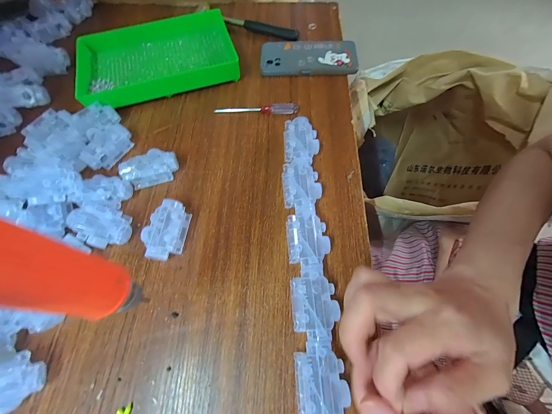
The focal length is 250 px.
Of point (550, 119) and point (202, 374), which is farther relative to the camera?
point (550, 119)

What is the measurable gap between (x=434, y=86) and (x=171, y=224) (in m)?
0.578

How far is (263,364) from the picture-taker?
0.828 ft

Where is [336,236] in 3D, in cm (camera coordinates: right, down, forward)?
(7.4, 3.5, 30.8)

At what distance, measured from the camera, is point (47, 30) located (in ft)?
1.491

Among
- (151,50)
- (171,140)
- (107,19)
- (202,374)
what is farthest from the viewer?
(107,19)

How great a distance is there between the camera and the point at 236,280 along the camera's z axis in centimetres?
28.8

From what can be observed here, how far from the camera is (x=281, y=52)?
431 millimetres

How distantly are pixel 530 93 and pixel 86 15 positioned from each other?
0.843 m

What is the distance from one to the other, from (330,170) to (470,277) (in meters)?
0.196

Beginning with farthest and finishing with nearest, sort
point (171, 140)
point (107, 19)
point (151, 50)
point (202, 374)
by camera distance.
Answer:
1. point (107, 19)
2. point (151, 50)
3. point (171, 140)
4. point (202, 374)

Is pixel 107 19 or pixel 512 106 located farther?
pixel 107 19

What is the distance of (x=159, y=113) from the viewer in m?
0.402

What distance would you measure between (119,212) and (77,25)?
450mm

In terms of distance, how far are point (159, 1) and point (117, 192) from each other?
440 millimetres

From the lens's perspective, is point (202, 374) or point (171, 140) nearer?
point (202, 374)

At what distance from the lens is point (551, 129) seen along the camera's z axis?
44.4 centimetres

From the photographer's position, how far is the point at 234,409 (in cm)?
23.9

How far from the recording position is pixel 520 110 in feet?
1.534

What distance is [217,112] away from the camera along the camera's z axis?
1.298 ft

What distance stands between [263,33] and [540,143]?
44.3cm

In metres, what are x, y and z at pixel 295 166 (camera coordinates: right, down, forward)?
(0.025, -0.052, 0.322)

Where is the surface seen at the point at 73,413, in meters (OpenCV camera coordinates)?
(-0.190, 0.194, 0.237)
